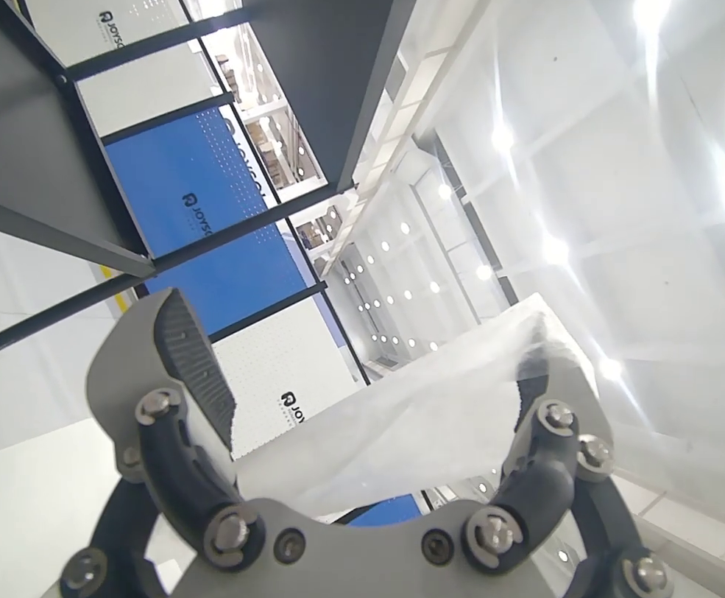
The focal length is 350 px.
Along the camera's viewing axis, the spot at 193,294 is 8 feet out.
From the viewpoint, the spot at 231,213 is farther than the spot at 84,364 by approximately 3 feet.
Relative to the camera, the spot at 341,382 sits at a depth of 8 feet.
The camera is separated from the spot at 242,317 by 8 feet.
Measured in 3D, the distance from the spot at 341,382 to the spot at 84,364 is 5 feet.
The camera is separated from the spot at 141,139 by 8 feet.
